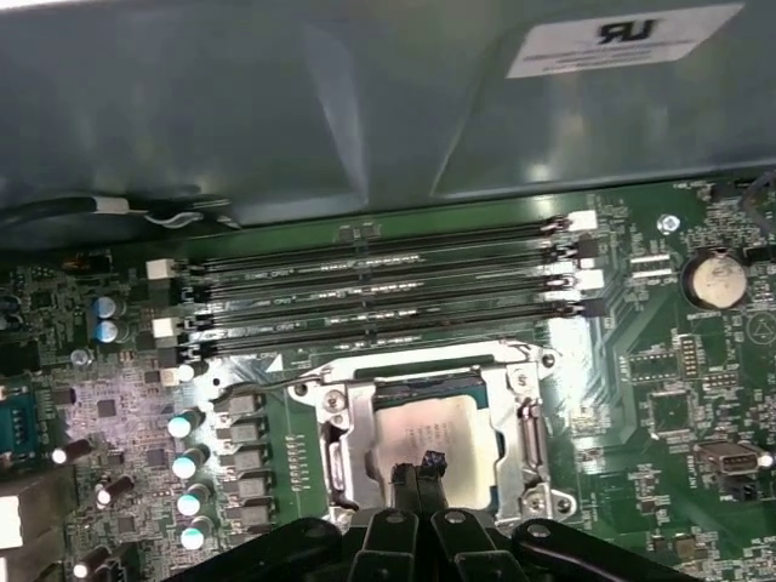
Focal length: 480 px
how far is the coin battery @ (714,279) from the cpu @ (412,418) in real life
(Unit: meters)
~0.125 metres
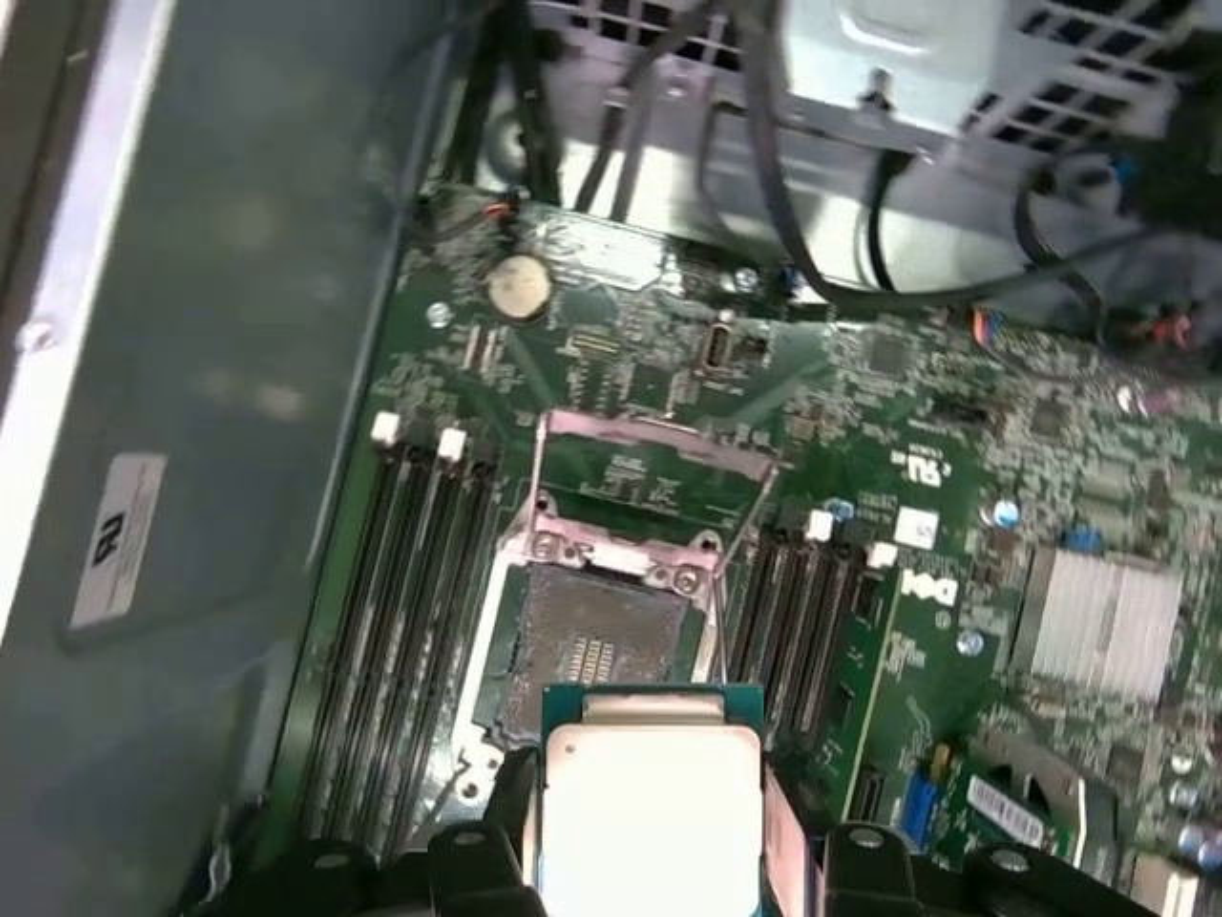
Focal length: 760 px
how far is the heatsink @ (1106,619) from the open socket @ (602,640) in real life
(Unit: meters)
~0.161 metres
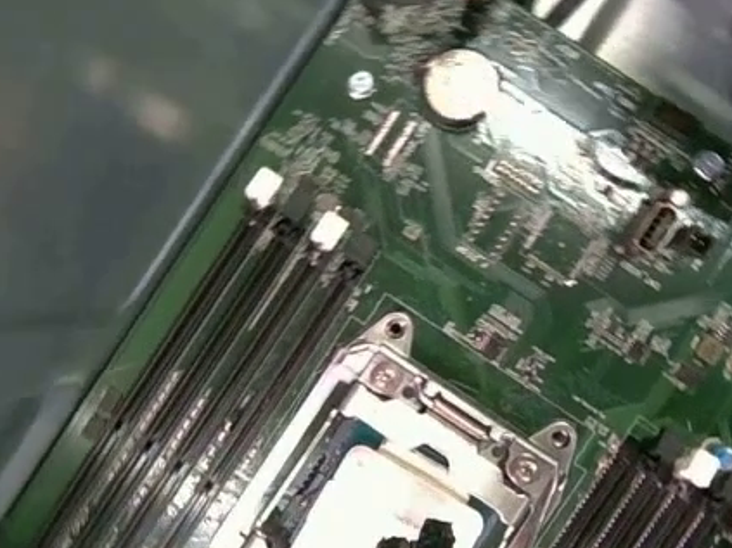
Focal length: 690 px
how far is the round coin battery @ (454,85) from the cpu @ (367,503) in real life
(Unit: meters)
~0.118 metres
